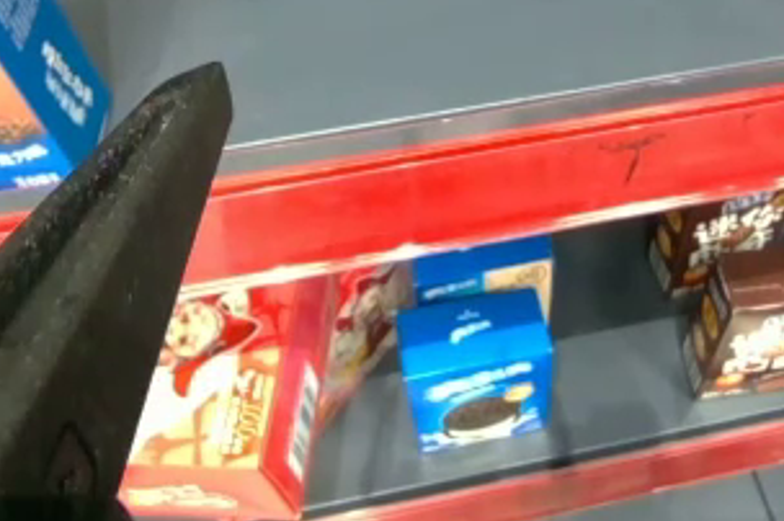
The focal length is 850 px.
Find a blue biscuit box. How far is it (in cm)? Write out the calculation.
Pixel: (475, 346)
Opposite edges: (404, 382), (551, 354)
Apparent span = √((551 - 404)² + (382 - 354)²) = 150 px
Real span ≈ 9.6 cm
Depth = focal length · real span / apparent span = 850 · 9.6 / 150 = 54.4 cm
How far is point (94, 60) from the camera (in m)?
0.313
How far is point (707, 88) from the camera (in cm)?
31.0
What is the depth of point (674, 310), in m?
0.690
